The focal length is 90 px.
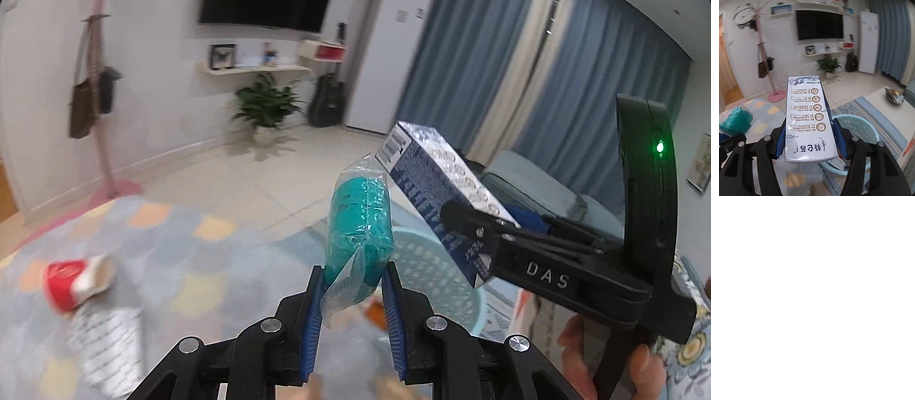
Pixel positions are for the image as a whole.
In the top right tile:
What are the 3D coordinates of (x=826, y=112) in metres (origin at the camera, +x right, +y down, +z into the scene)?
(0.012, 0.018, 0.113)

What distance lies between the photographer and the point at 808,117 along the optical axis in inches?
4.15

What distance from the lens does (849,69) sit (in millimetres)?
2243

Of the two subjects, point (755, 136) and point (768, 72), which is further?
point (768, 72)

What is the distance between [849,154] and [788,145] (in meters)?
0.060

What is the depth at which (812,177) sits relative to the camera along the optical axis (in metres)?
0.174

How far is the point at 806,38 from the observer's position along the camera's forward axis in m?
1.419

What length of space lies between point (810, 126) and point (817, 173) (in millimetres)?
215

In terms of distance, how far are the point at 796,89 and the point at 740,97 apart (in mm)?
2386

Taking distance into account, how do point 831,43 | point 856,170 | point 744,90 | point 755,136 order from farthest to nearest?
point 831,43, point 744,90, point 755,136, point 856,170

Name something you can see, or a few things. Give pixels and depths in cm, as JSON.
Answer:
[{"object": "milk carton", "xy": [808, 119], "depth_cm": 10.4}, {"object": "pale blue perforated basket", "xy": [862, 125], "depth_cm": 37.5}]

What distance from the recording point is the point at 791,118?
10.3 centimetres

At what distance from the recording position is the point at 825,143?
0.293ft

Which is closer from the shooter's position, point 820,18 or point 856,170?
point 856,170

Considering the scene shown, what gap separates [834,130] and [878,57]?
2.676 m

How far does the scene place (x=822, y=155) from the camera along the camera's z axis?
81 millimetres

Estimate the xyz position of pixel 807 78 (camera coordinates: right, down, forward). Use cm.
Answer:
(-1.5, -3.2, 14.9)

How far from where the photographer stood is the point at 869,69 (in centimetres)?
208.6
